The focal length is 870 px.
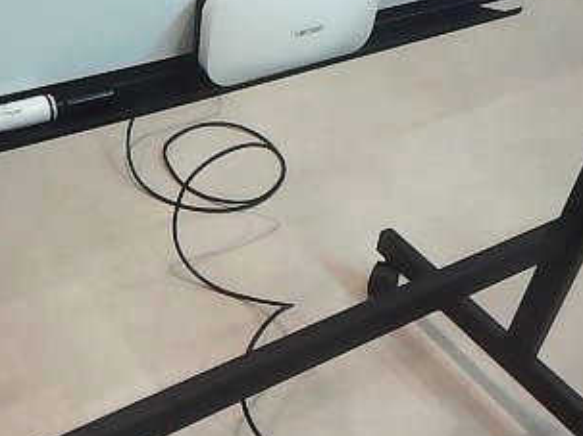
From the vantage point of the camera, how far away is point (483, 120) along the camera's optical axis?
6.019ft

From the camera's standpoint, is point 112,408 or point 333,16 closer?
point 333,16

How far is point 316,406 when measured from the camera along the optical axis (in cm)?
121.0

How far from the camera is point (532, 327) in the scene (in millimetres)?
1155

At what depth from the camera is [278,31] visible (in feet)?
1.728

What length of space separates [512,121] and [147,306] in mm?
916

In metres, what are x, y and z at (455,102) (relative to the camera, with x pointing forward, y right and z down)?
(1.875, 0.338, -0.242)

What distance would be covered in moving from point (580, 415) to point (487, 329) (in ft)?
0.502

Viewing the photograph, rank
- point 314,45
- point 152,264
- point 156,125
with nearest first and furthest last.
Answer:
point 314,45 → point 152,264 → point 156,125

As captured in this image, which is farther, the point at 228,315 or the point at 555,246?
the point at 228,315

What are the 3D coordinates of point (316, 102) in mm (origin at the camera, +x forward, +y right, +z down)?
(1804, 51, -238)

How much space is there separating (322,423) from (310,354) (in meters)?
0.365

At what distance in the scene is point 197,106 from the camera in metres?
1.729

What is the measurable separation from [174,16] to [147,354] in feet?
2.615

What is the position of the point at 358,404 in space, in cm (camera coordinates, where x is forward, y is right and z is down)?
(122.1, 9.0, 25.4)

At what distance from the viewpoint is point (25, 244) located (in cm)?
136.0

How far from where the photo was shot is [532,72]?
2.017 metres

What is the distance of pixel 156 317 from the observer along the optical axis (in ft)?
4.220

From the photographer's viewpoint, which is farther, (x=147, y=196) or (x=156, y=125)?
(x=156, y=125)

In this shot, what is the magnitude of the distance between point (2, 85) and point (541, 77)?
1712 millimetres

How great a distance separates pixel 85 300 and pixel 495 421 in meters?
0.601

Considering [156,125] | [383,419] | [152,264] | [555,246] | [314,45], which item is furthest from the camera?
[156,125]

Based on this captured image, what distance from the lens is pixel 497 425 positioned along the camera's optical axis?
123.0 centimetres
